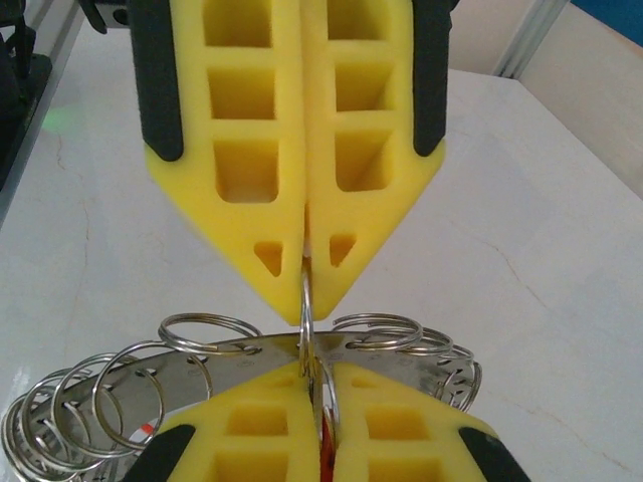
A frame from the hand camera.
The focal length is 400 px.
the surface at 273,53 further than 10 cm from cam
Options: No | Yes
No
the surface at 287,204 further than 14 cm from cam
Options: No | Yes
No
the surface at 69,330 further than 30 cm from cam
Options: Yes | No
No
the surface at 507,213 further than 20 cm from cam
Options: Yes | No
Yes
